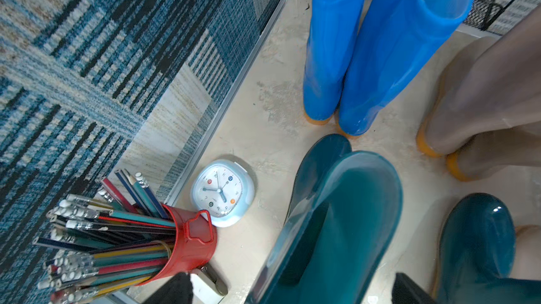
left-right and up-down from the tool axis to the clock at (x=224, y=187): left: 117mm, then down: 108mm
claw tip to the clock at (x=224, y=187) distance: 292mm
